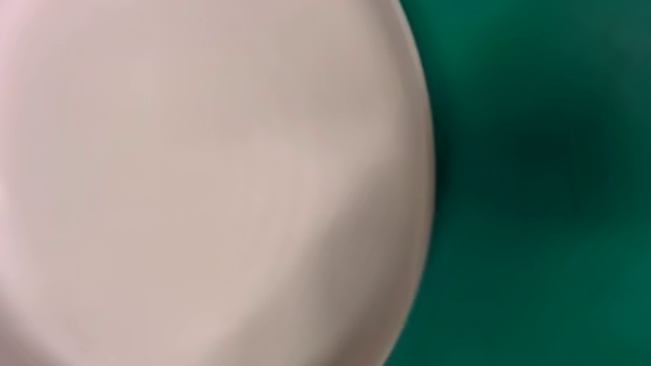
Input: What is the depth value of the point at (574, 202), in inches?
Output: about 5.7 inches
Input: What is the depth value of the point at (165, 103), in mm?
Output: about 178 millimeters
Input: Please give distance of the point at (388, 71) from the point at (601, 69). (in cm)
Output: about 5.1 centimeters
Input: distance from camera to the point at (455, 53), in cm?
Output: about 15.0 centimeters
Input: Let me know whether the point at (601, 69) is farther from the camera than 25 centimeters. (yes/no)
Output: no
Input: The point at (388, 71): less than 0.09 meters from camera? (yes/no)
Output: no
